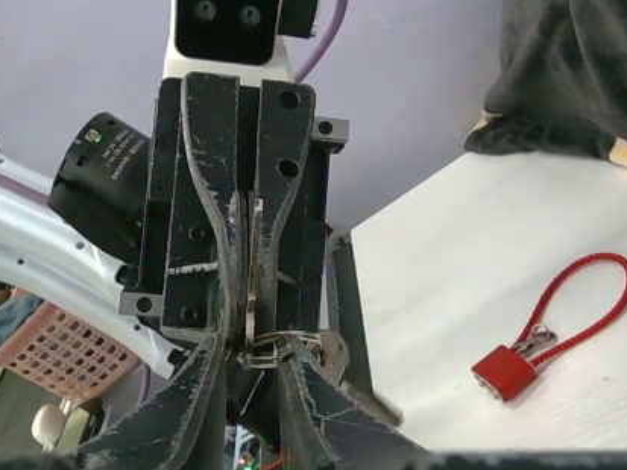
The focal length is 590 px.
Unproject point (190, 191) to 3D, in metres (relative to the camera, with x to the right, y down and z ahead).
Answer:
(-0.046, -0.016, 0.217)

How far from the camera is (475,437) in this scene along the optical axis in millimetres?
429

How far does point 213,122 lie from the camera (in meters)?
0.212

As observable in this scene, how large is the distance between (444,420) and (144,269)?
1.033 feet

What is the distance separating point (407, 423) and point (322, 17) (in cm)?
42.7

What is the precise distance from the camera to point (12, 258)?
0.438 metres

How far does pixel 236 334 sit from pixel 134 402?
0.732 m

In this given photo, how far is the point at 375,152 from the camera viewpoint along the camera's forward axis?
0.749 m

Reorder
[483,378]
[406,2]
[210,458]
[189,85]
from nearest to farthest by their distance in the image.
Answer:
[210,458], [189,85], [483,378], [406,2]

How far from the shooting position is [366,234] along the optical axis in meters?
0.716

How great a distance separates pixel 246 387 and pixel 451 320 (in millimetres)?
189

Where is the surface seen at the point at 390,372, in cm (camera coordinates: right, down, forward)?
(6.8, 12.3, 53.1)

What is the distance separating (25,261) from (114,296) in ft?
0.354

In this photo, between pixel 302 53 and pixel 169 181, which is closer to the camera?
pixel 169 181

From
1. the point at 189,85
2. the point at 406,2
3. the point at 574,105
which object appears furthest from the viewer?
the point at 406,2

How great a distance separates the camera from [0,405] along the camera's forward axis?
12.425 feet

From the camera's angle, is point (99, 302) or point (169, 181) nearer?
point (169, 181)

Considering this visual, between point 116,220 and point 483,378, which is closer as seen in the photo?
point 116,220

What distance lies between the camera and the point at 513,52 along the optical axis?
533mm

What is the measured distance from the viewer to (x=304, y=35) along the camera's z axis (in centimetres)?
25.5

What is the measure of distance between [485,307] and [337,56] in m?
0.331

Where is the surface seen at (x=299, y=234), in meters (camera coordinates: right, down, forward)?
(-0.005, 0.000, 0.208)

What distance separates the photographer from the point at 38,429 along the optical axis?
0.883 metres
